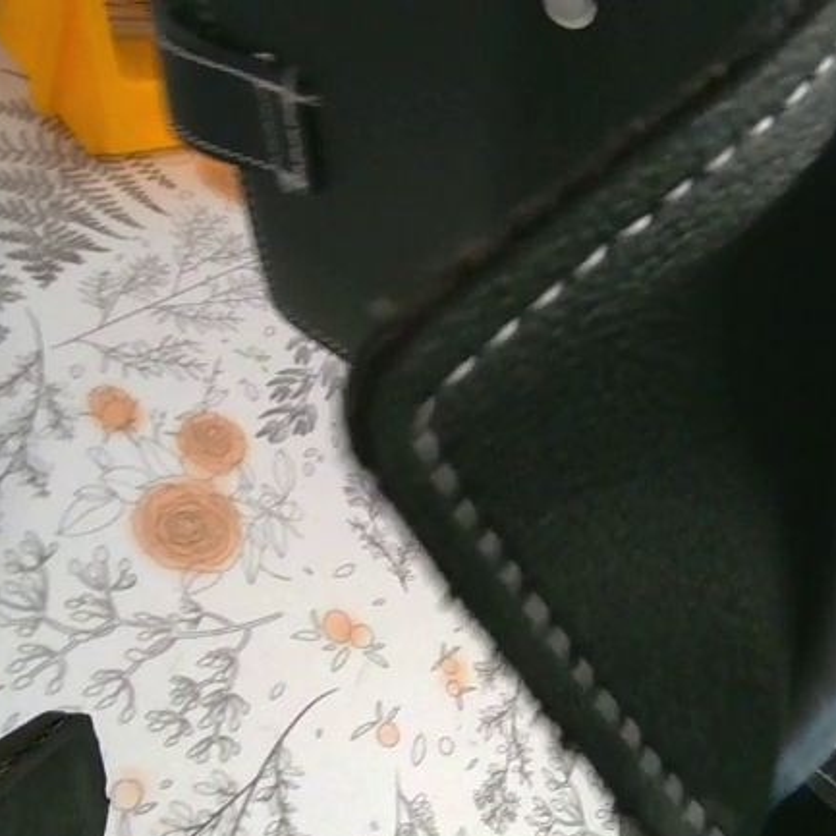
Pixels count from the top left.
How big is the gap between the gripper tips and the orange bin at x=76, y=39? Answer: 364 millimetres
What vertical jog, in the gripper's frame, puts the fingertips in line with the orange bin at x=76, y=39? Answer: up by 85 millimetres
